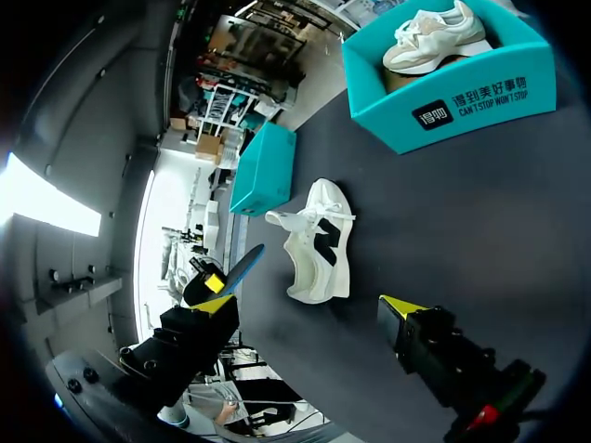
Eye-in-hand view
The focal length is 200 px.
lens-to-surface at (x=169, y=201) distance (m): 4.08
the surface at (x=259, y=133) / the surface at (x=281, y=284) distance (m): 0.60
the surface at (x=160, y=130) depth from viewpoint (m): 3.85
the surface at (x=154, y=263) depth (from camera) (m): 3.70
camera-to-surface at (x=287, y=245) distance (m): 0.41
